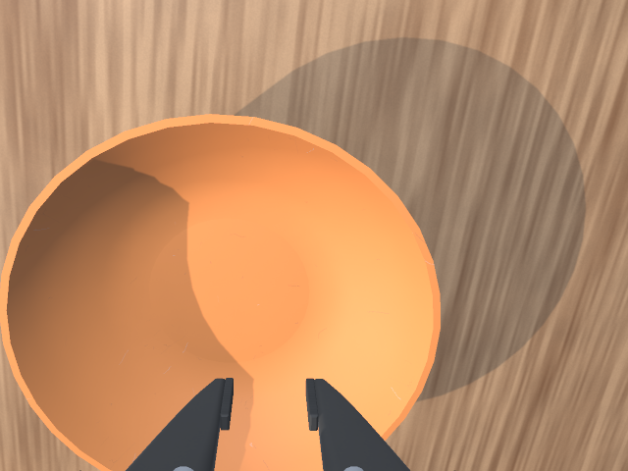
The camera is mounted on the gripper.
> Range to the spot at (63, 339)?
22.3 cm
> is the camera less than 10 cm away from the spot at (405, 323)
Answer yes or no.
no
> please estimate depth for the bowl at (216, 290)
24.4 cm
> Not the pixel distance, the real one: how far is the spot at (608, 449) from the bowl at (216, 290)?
23.9 cm
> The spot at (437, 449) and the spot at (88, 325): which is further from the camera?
the spot at (437, 449)
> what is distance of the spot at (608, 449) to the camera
30.4 cm
